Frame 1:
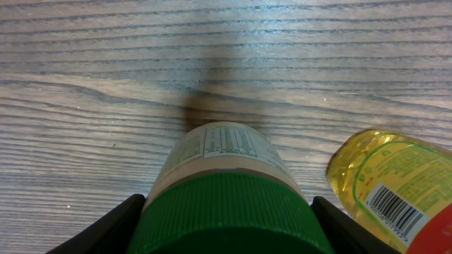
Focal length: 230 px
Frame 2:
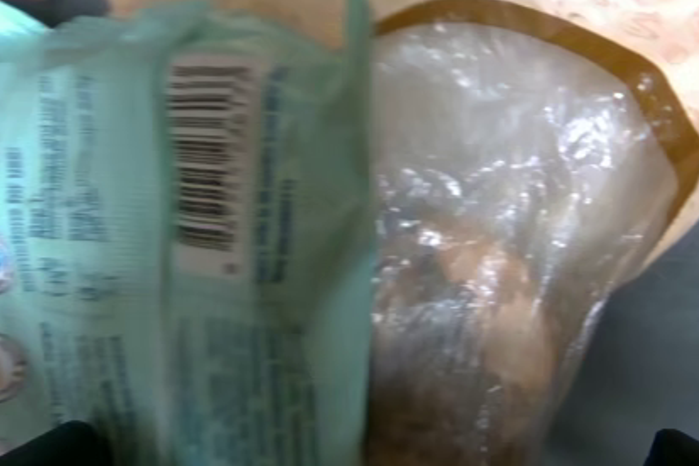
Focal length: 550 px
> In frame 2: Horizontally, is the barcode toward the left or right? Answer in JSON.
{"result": "left"}
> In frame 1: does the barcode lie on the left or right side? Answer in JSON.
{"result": "right"}
